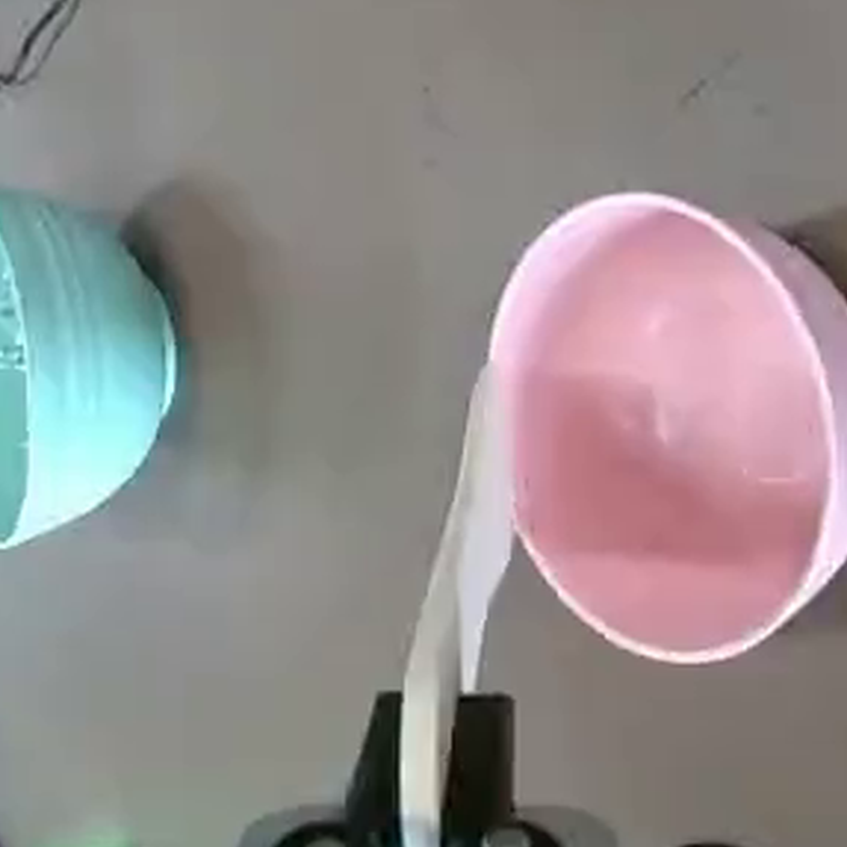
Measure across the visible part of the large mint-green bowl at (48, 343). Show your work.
Physical span ≈ 16.7 cm
Edge pixels: (27, 196), (73, 518)
Apparent span = √((73 − 27)² + (518 − 196)²) = 325 px
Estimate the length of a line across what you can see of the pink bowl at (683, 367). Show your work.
Physical span ≈ 11.2 cm
Edge pixels: (660, 197), (729, 655)
Apparent span = √((729 − 660)² + (655 − 197)²) = 463 px
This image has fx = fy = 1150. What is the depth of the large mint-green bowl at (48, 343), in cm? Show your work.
Depth = focal length × physical span ÷ apparent span = 1150 × 16.7 ÷ 325 = 59.1 cm
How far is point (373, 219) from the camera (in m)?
0.48
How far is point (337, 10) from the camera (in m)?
0.48
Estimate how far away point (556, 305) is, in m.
0.33
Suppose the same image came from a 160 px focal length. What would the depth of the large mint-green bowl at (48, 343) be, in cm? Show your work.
Depth = focal length × physical span ÷ apparent span = 160 × 16.7 ÷ 325 = 8.2 cm
